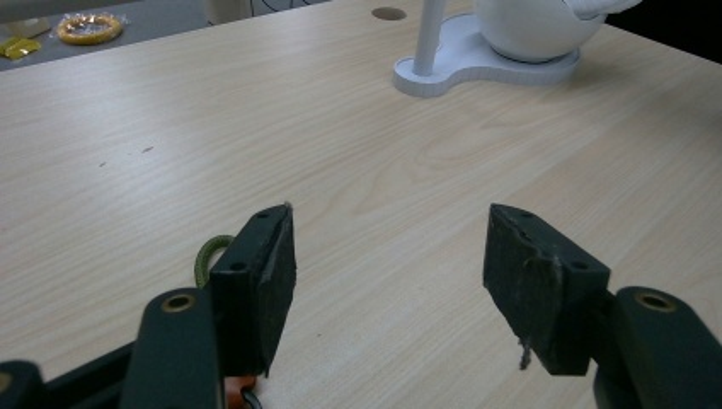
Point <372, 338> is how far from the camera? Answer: 198 millimeters
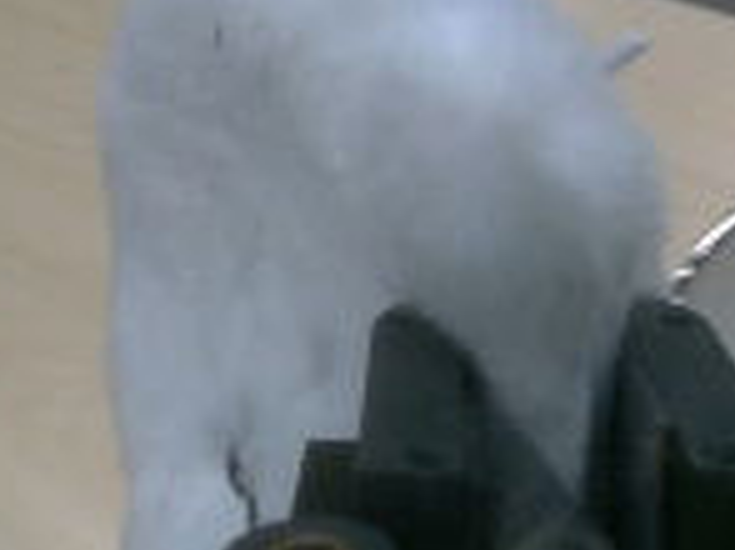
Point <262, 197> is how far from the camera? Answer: 112 millimeters
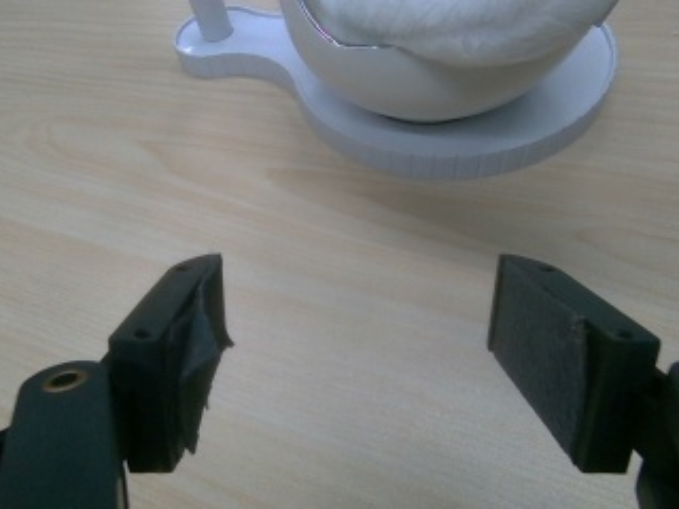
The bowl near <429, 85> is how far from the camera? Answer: 176 millimeters
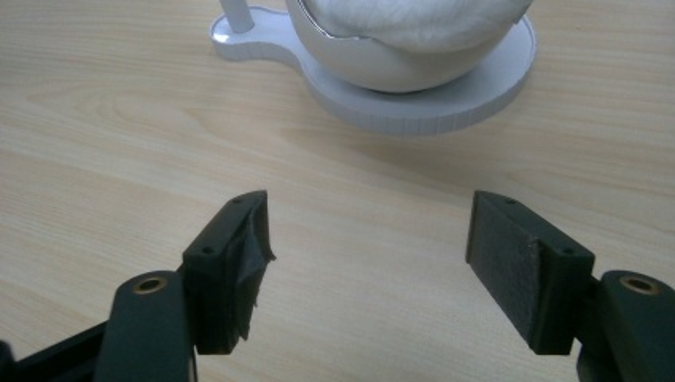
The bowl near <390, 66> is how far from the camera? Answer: 176 millimeters
